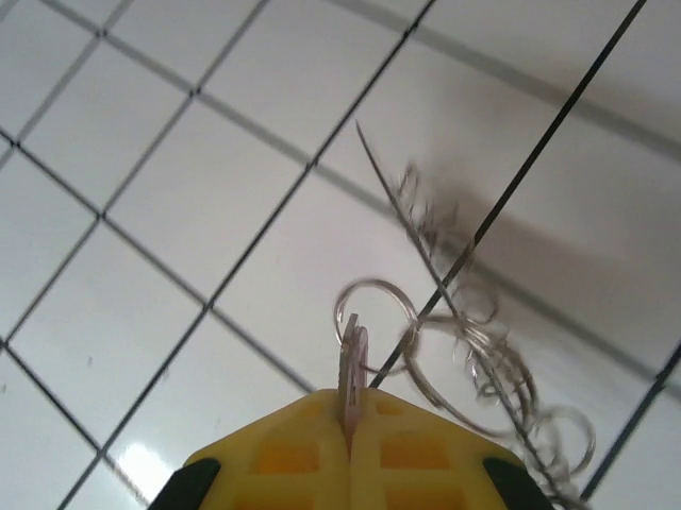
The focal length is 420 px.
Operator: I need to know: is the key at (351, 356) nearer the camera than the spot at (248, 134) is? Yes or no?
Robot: yes
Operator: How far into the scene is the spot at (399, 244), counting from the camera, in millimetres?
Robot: approx. 221 millimetres
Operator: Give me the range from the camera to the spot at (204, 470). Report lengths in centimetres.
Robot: approx. 6.1 centimetres
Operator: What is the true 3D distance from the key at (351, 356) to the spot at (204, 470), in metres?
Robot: approx. 0.035 metres
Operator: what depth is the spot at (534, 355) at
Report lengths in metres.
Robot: approx. 0.196 metres
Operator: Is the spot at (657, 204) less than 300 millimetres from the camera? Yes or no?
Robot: yes
